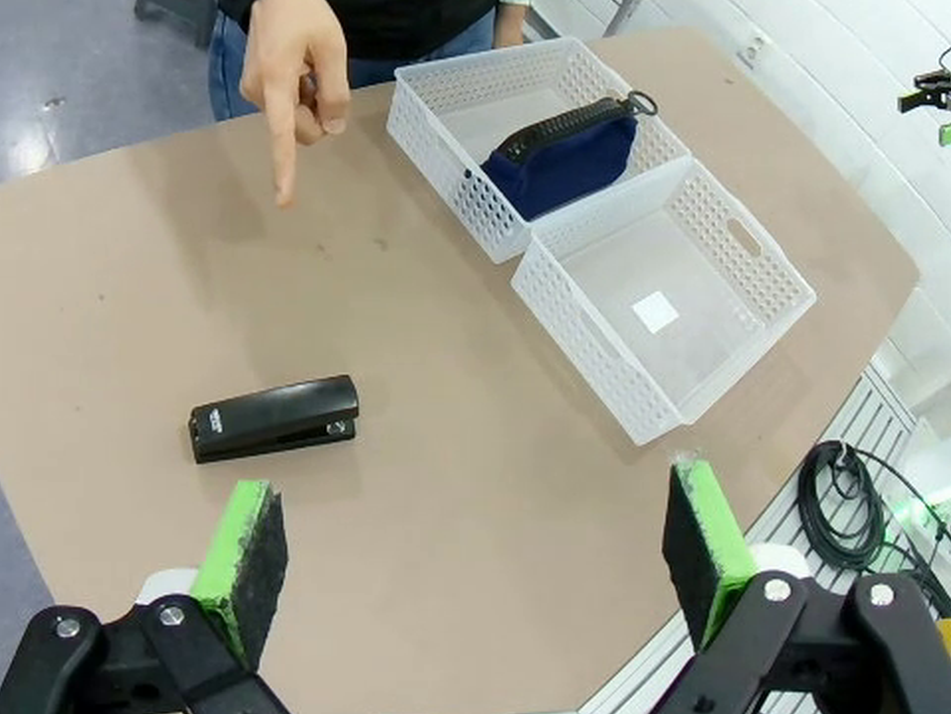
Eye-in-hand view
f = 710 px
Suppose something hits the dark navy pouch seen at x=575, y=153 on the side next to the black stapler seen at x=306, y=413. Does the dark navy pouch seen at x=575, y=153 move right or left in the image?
right
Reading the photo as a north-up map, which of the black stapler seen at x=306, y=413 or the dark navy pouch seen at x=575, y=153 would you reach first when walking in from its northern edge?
the dark navy pouch
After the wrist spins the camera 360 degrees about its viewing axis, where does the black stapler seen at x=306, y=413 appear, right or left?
left
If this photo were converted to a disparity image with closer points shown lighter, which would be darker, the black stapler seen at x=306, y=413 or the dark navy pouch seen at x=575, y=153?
the dark navy pouch
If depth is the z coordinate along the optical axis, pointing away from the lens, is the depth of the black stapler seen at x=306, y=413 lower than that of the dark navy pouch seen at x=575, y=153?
yes
